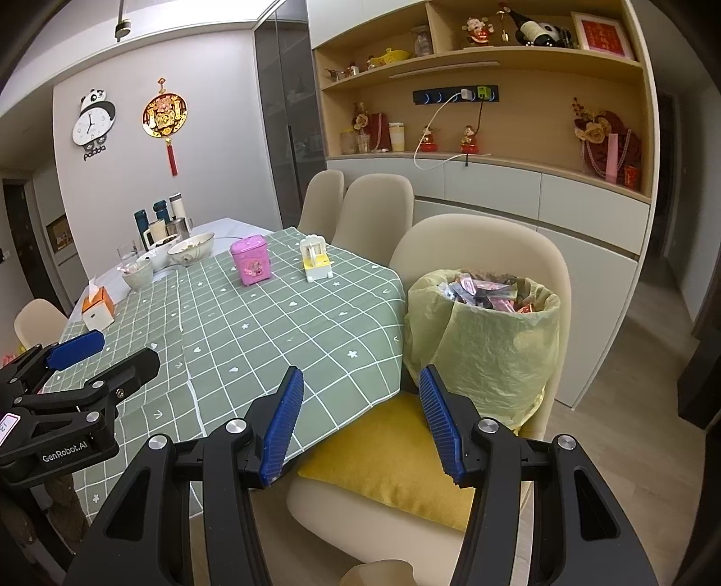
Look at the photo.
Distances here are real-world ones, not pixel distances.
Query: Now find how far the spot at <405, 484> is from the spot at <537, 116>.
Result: about 53.3 inches
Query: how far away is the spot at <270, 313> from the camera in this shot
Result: about 19.1 inches
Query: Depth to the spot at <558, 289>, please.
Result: about 15.7 inches
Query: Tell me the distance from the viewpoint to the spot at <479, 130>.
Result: about 41.0 inches
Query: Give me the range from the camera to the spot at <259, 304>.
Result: about 20.3 inches
